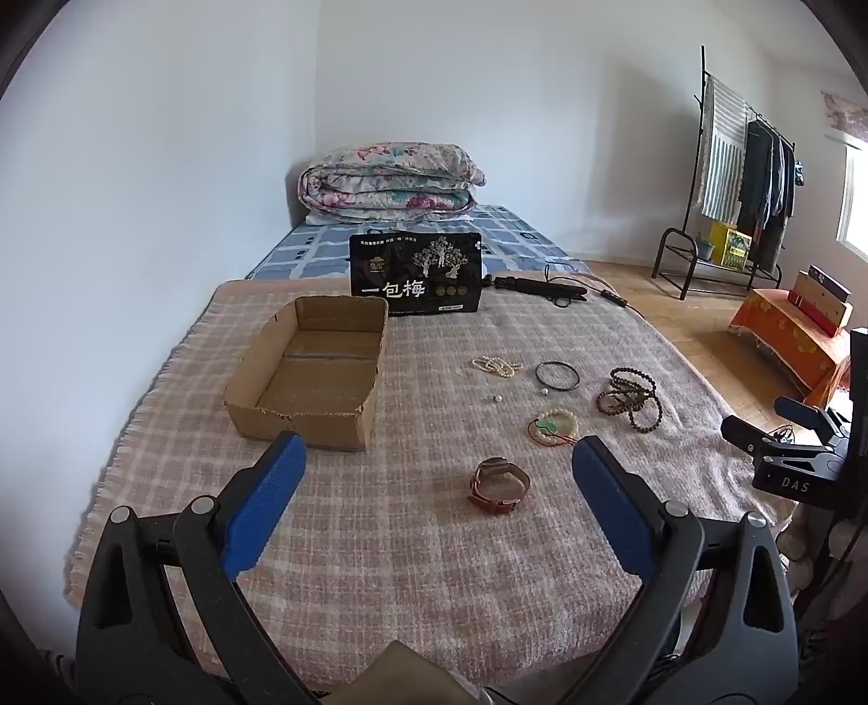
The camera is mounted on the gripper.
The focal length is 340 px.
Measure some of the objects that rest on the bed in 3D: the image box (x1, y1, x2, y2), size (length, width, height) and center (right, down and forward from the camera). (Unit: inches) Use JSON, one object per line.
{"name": "brown leather watch", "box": [468, 457, 531, 515], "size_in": [2.2, 2.2, 0.8], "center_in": [2.6, 5.4, 12.4]}

